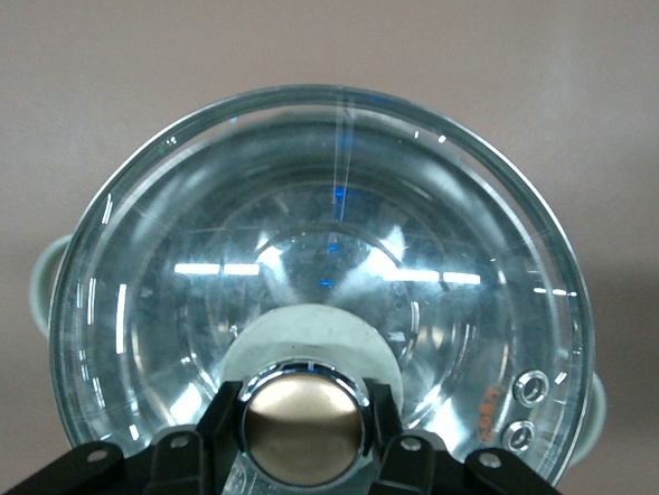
**Question:** Does the surface at 270,432 lie beyond 7 centimetres of the camera?
**Answer:** yes

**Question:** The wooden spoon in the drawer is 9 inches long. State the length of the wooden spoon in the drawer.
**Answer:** 9 inches

**Question:** Between the surface at 154,102 and the surface at 356,257, which is at greater depth?
**Answer:** the surface at 154,102

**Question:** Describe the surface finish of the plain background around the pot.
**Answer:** It is a smooth, plain surface with a brownish-beige tone and no printed pattern.

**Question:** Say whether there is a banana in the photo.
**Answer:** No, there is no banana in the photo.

**Question:** Report the depth value at the surface at 215,459. (Unit: cm) A rough figure will do. Say it as you would aloud.
**Answer:** twelve centimetres

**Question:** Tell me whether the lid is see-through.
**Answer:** Yes, the lid is made of clear, see-through glass.

**Question:** Out of the surface at 294,278 and the lid knob @ 307,425, which is closer in?
**Answer:** the lid knob @ 307,425

